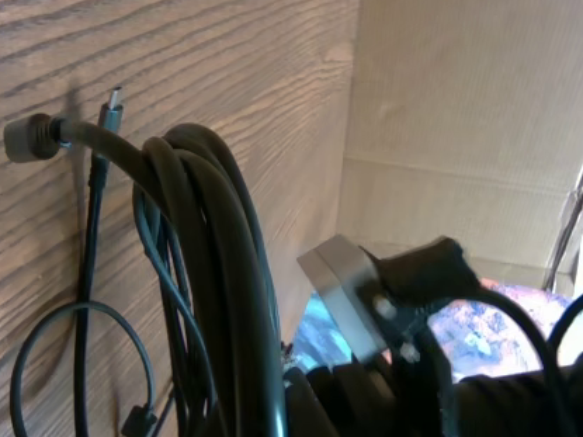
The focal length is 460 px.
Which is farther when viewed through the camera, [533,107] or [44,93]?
[533,107]

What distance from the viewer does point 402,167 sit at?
2.886 feet

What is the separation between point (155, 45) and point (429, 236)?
78.7cm

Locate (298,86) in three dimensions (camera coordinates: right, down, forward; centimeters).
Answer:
(0.7, -14.3, 49.8)

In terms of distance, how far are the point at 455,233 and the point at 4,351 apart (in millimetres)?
860

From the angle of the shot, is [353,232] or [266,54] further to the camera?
[353,232]

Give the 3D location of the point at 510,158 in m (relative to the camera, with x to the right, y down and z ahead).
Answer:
(0.391, -0.108, 0.828)

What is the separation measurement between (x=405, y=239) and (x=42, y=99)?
843mm

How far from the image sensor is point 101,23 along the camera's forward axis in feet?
0.608

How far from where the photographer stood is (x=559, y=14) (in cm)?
72.1

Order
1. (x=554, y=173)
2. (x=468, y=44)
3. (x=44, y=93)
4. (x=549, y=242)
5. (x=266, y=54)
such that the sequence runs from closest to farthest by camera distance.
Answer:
(x=44, y=93)
(x=266, y=54)
(x=468, y=44)
(x=554, y=173)
(x=549, y=242)

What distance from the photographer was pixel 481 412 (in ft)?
0.616

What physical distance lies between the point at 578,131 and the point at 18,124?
86.4 cm

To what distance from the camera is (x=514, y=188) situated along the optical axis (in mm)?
850

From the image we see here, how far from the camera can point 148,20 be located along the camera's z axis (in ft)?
0.706

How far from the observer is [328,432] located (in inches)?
2.53

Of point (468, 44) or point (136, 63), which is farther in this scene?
point (468, 44)

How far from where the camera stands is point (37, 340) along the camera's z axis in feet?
0.589

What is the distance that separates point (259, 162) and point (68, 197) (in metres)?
0.244

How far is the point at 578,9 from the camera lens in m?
0.712

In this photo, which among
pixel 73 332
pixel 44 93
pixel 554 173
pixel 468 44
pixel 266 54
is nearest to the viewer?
pixel 44 93

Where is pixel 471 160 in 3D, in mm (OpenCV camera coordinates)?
(327, -105, 845)

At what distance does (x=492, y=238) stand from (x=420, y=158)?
0.704 feet
